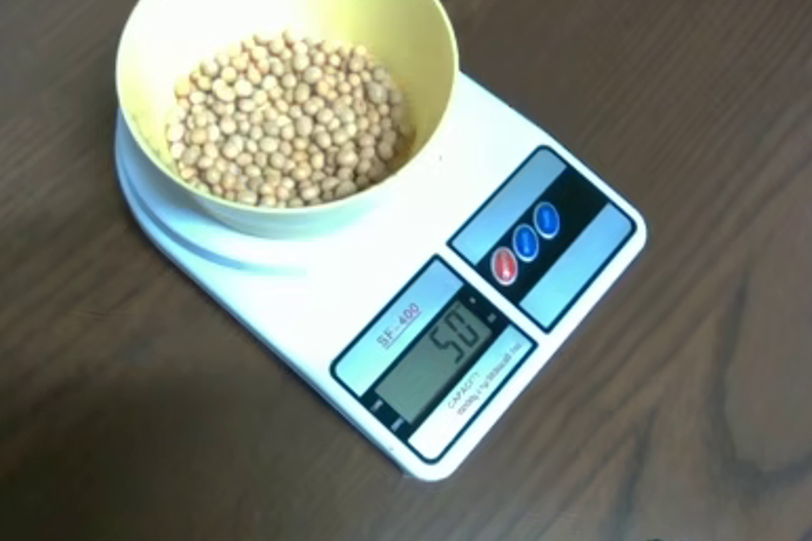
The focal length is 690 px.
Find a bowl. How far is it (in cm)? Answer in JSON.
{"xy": [203, 11], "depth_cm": 26.4}
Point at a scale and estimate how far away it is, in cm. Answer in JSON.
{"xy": [417, 308], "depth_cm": 27.2}
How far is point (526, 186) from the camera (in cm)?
29.1
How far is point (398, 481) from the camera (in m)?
0.269
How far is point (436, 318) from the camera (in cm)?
27.1
